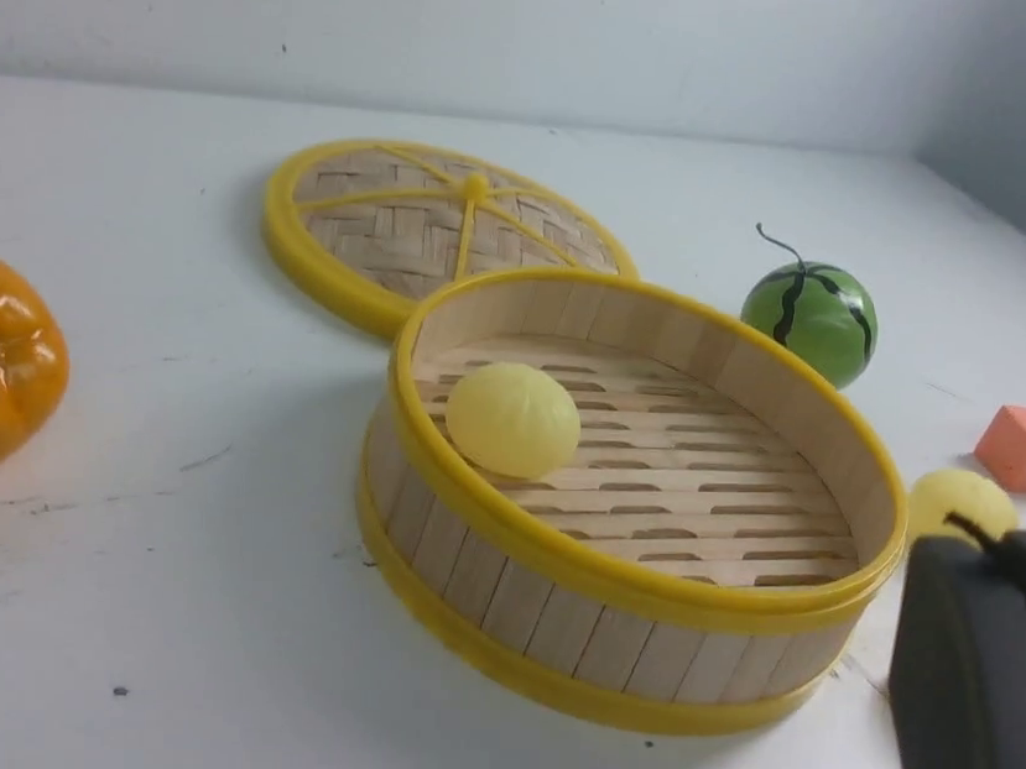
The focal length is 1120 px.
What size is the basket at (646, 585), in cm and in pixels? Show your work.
Actual span ≈ 19.2 cm
Edge pixels: (381, 403), (865, 605)
Apparent span = √((865 - 381)² + (605 - 403)²) = 524 px
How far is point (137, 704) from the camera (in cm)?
34.5
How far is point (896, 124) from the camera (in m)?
1.154
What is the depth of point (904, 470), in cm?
62.4
